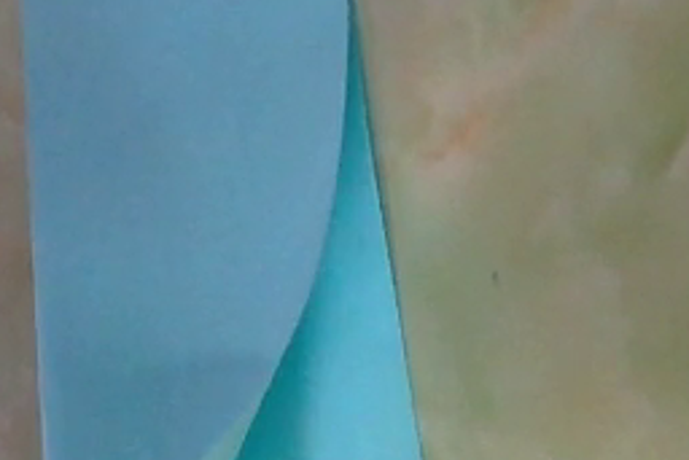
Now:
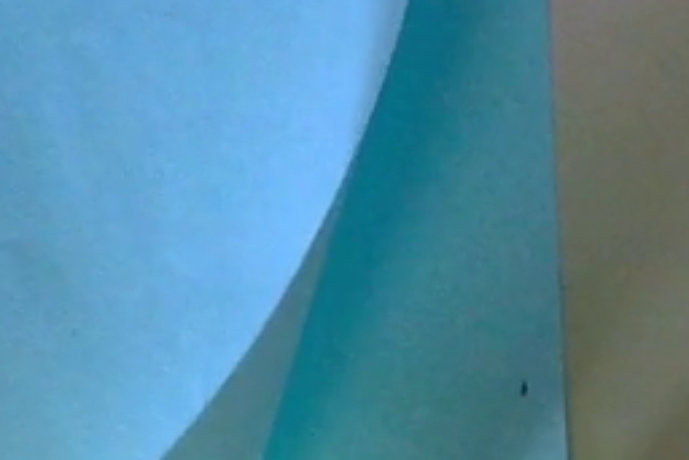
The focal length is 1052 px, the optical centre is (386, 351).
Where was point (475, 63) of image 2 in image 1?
[409, 211]
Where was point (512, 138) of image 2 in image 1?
[429, 243]
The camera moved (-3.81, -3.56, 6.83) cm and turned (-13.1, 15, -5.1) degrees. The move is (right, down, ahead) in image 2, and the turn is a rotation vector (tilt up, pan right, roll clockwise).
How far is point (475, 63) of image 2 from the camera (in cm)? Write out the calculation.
In image 1: (409, 211)
Lens distortion: small
Without the rotation = (409, 211) rotated by (13.1, -15, 5.1) degrees = (146, -65)
Shift in x = 146 − 475 = -329 px
Pixels from centre = 146 − 386 = -240 px
Depth = (focal length × move right − pixels from centre × move ahead) / shift = (1052 × (-3.81) − (-240) × 6.83) / (-329) = (-4008.12 − (-1639.2)) / (-329) = -2368.92 / (-329) = 7.2 cm
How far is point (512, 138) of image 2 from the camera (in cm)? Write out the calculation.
In image 1: (429, 243)
Lens distortion: small
Without the rotation = (429, 243) rotated by (13.1, -15, 5.1) degrees = (165, -25)
Shift in x = 165 − 512 = -347 px
Pixels from centre = 165 − 386 = -221 px
Depth = (focal length × move right − pixels from centre × move ahead) / shift = (1052 × (-3.81) − (-221) × 6.83) / (-347) = (-4008.12 − (-1509.43)) / (-347) = -2498.69 / (-347) = 7.2 cm
